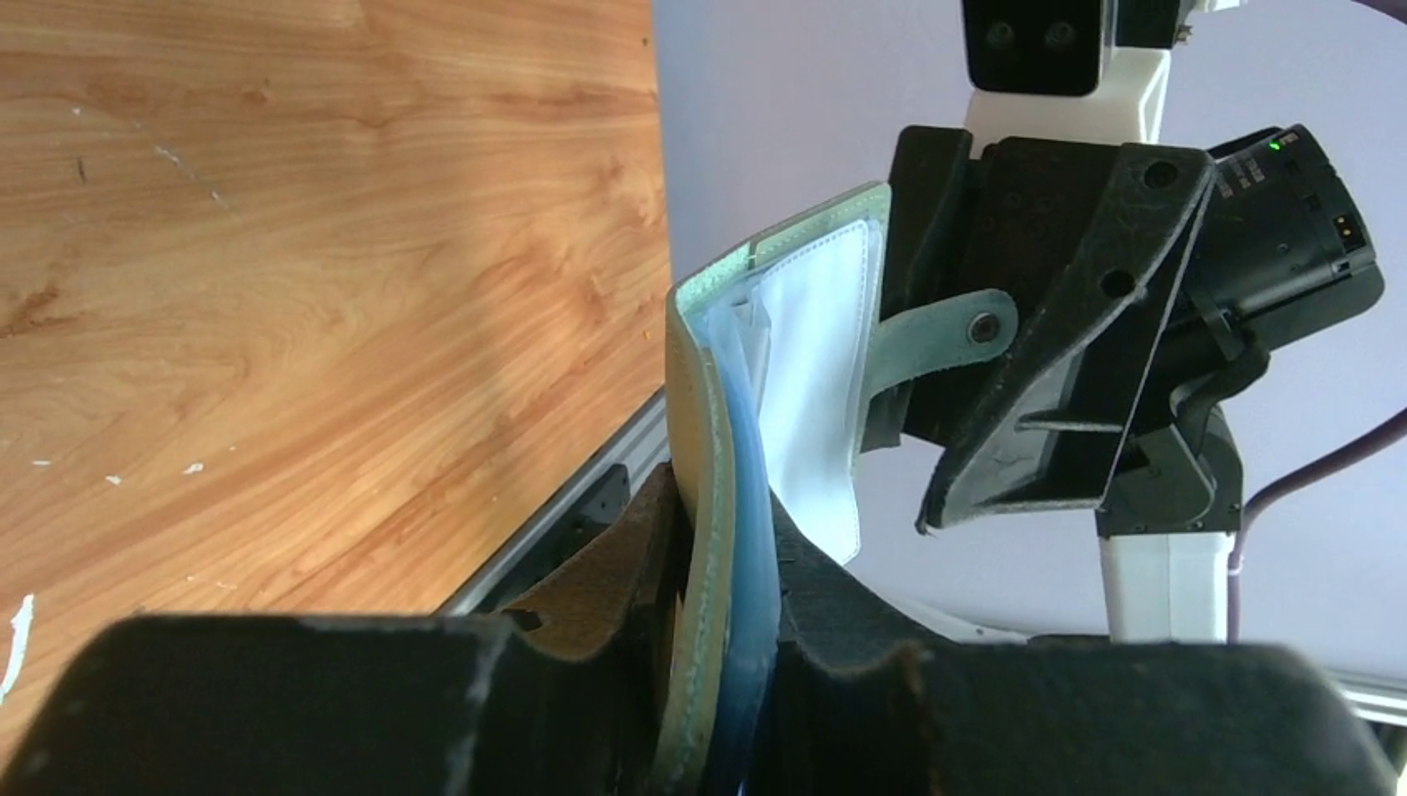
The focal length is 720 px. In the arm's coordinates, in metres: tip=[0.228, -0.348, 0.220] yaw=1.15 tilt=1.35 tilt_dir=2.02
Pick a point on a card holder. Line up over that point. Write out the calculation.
Card holder: pixel (822, 349)
Going straight down, the gripper lands at: (50, 442)
Error right in the image ≈ 0.020 m
Error up in the image ≈ 0.030 m
Image right, in the arm's axes = (cos(yaw), sin(yaw)) = (cos(1.15), sin(1.15)) = (0.408, 0.913)
Image up, in the arm's axes = (-sin(yaw), cos(yaw)) = (-0.913, 0.408)
Move = error right · image right + error up · image up = 0.020 · (0.408, 0.913) + 0.030 · (-0.913, 0.408) = (-0.019, 0.030) m
New position = tip + move = (0.228, -0.348) + (-0.019, 0.030) = (0.209, -0.318) m
Length of the move = √((-0.019)² + 0.030²) = 0.036 m
Lined up before the move (within 0.02 m)? 0.036 ≥ 0.02, so no
